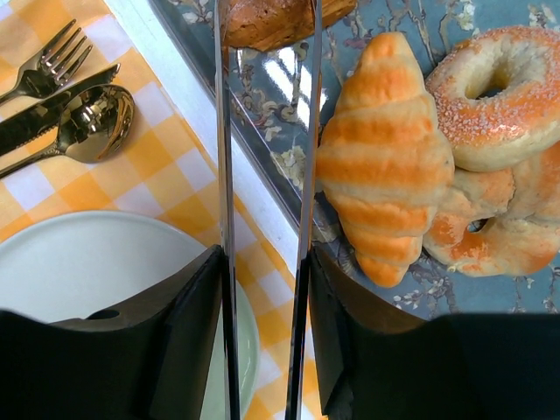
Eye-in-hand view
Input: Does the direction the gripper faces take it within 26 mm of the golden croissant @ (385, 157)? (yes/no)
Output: No.
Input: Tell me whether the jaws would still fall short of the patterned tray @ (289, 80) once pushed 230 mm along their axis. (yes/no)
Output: No.
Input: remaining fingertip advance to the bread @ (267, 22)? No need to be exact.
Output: 145 mm.
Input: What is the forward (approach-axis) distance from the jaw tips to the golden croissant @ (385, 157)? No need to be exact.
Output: 53 mm.
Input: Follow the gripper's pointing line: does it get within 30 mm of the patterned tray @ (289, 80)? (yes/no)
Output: Yes.
